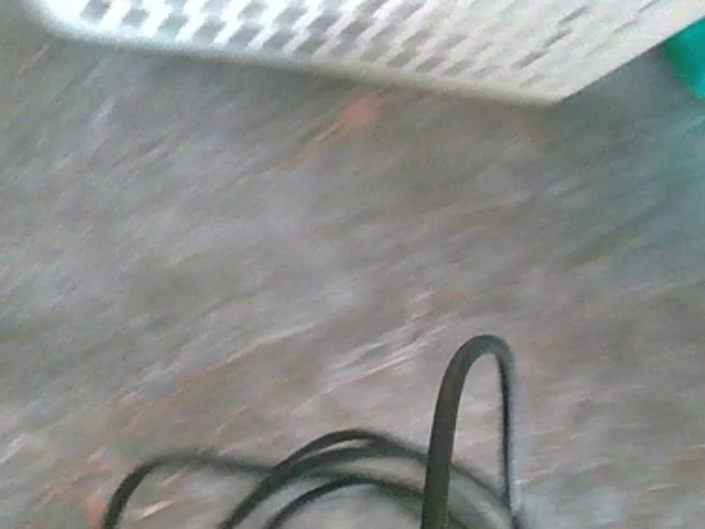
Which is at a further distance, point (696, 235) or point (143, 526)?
point (696, 235)

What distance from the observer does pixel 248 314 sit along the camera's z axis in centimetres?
21.4

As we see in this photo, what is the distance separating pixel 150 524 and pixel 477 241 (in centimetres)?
13.7

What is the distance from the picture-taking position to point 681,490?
22.9cm

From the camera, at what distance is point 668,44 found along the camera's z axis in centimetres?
34.1

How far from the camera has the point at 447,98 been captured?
0.282 metres

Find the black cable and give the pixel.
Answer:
[447,436]

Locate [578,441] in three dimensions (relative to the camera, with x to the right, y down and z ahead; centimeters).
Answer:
(7.2, 5.7, 22.7)

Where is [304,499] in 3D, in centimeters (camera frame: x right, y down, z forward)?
(-1.2, 6.2, 19.3)

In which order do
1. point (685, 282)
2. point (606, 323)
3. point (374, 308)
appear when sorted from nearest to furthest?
point (374, 308)
point (606, 323)
point (685, 282)

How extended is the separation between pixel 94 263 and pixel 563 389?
0.147 m

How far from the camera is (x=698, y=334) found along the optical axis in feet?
0.870

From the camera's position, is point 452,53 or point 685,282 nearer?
point 452,53

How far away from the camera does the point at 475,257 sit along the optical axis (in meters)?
0.250

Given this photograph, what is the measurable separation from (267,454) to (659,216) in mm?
187

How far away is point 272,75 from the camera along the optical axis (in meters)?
0.260

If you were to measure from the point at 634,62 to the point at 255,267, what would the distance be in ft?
0.698

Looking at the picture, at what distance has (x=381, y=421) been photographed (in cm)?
21.0
